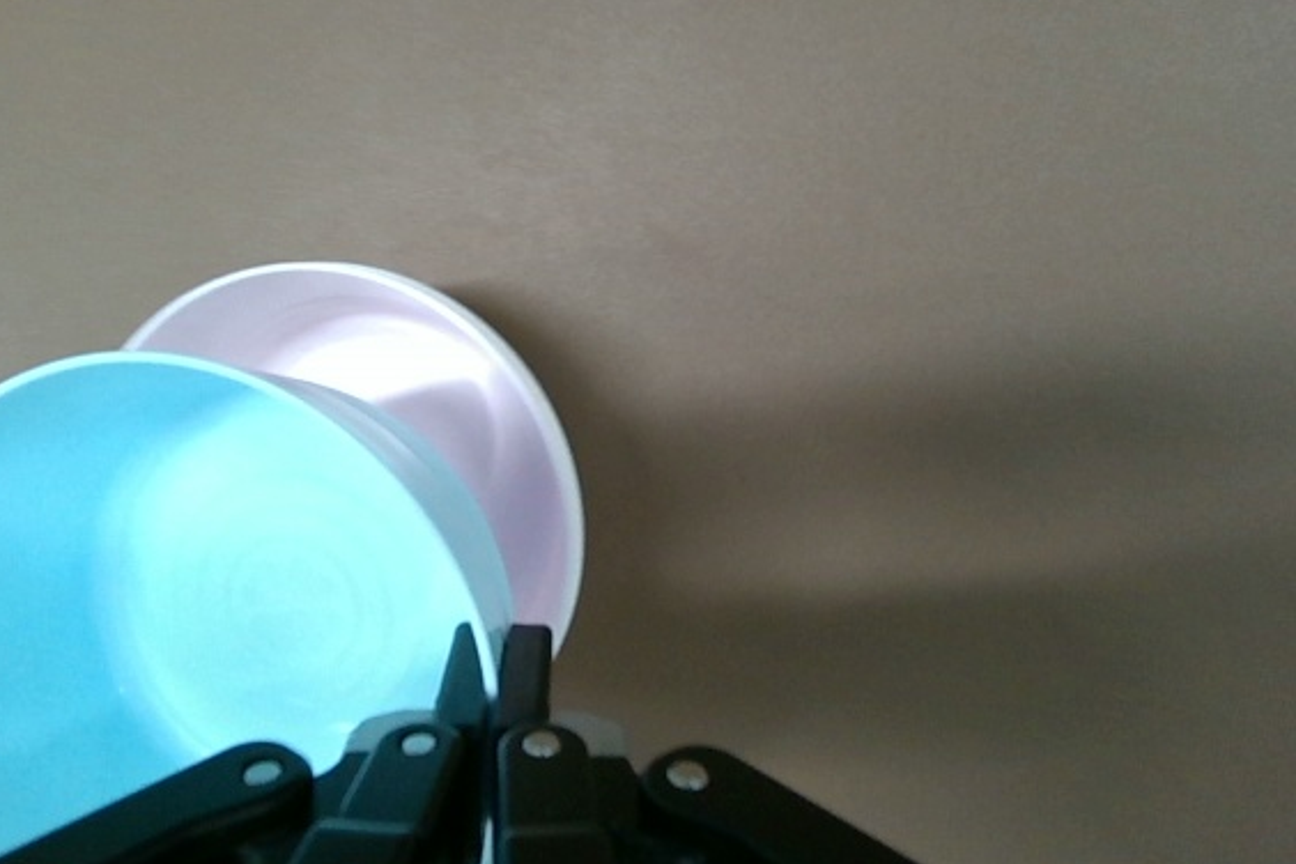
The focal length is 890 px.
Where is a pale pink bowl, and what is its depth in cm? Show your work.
Position in the image: (435, 387)
Opposite edges: (224, 277), (583, 526)
Apparent size = √((583 - 224)² + (526 - 277)²) = 437 px
True size ≈ 11.8 cm
Depth = focal length · true size / apparent size = 890 · 11.8 / 437 = 24.0 cm
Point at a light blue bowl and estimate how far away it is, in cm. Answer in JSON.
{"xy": [148, 580], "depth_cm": 18.6}
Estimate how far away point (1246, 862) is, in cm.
20.9
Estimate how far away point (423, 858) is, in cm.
9.5
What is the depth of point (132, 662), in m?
0.187
